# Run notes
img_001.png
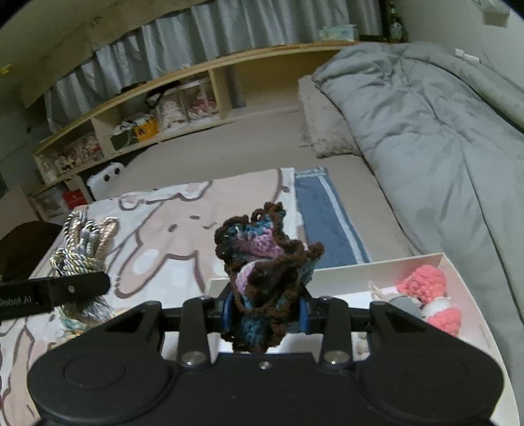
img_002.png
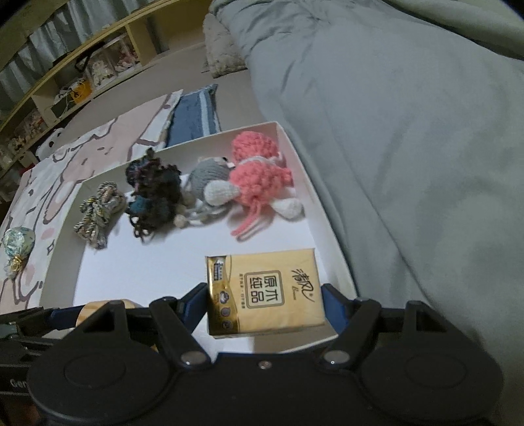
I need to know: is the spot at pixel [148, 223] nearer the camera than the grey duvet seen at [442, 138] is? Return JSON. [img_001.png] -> {"estimate": false}
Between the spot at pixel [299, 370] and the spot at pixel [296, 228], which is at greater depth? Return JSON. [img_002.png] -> {"estimate": "spot at pixel [296, 228]"}
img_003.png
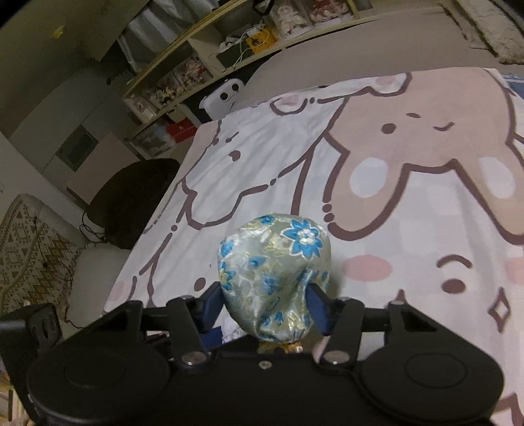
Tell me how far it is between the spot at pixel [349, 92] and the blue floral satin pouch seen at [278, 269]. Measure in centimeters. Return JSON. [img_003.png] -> {"estimate_cm": 40.0}
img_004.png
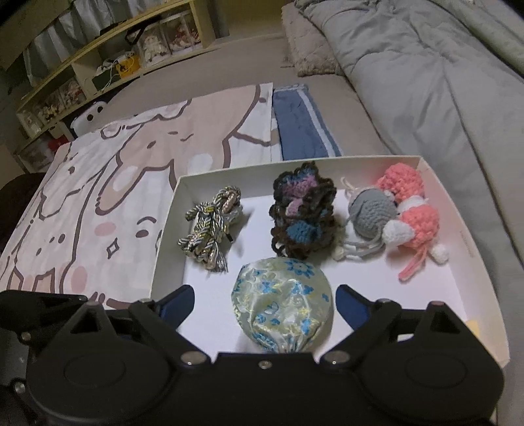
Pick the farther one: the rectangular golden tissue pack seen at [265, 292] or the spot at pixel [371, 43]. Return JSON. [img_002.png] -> {"estimate": "spot at pixel [371, 43]"}
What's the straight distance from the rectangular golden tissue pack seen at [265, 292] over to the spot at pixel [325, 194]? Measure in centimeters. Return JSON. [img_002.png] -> {"estimate_cm": 13.0}
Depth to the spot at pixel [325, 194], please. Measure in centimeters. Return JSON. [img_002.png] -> {"estimate_cm": 22.5}
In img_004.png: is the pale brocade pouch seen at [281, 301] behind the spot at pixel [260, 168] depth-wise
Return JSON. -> {"estimate": false}
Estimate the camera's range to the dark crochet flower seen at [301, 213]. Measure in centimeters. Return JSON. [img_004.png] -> {"estimate_cm": 21.9}
